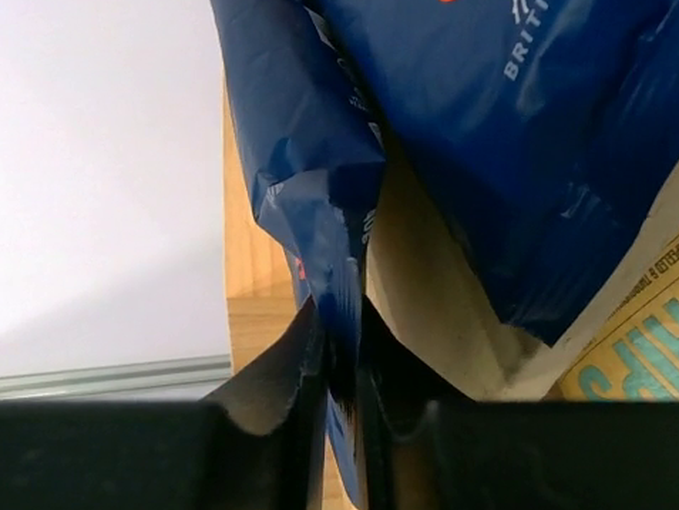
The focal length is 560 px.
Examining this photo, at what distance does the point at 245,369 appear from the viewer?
0.095 meters

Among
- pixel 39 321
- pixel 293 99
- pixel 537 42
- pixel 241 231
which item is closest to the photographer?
pixel 537 42

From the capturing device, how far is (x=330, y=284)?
0.362 feet

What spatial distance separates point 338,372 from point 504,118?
0.061m

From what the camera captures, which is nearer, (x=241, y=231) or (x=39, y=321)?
(x=241, y=231)

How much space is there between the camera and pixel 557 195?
88mm

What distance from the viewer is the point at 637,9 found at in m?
0.067

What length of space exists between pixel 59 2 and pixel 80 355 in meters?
0.485

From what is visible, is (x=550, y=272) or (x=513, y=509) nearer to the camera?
(x=513, y=509)

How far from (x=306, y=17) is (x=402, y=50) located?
42 millimetres

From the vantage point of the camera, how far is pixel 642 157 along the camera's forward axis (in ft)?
0.256

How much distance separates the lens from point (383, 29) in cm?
11.8

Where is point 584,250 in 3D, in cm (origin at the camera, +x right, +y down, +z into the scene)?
(4.1, -0.1, 9.2)

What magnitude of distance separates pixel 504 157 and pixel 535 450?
0.213ft

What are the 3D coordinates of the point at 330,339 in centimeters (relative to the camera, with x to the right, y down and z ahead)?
(-0.2, 1.7, 11.6)

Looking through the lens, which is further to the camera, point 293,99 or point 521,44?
point 293,99

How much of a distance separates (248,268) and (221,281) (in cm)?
30.3

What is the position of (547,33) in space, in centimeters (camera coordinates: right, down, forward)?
(2.8, -3.0, 7.4)

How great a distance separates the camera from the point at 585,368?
12.21 inches

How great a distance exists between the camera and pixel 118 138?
47.2cm

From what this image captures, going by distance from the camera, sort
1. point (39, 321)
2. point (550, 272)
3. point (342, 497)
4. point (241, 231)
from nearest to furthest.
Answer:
1. point (550, 272)
2. point (342, 497)
3. point (241, 231)
4. point (39, 321)

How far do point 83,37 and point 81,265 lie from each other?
26.9cm

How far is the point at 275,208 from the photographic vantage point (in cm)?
11.3
